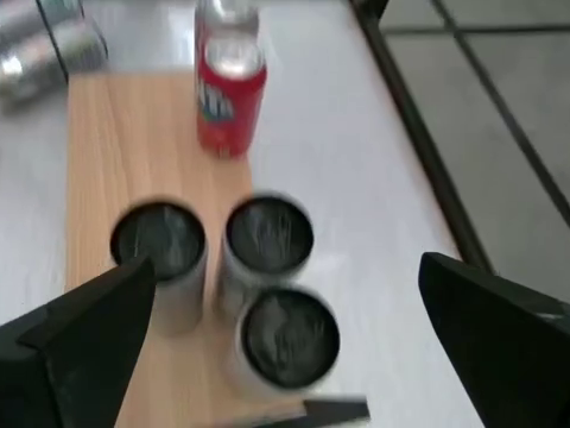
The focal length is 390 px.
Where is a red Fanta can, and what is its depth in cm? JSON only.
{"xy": [232, 73], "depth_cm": 33.3}
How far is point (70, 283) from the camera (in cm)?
35.4
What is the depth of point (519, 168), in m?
1.737
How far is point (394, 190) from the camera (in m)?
0.505
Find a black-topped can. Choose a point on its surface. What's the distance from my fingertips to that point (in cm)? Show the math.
Where the fingertips would meet: pixel (288, 279), depth ≈ 10.9 cm
Black-topped can: pixel (268, 238), depth ≈ 23.1 cm
Forward = object depth - fingertip depth = 23.1 - 10.9 = 12.2 cm
Right of the fingertips ≈ 0.0 cm
Down from the fingertips ≈ -0.4 cm
Total distance = √(forward² + right² + down²) = √(12.2² + 0.0² + (-0.4)²) = 12.2 cm
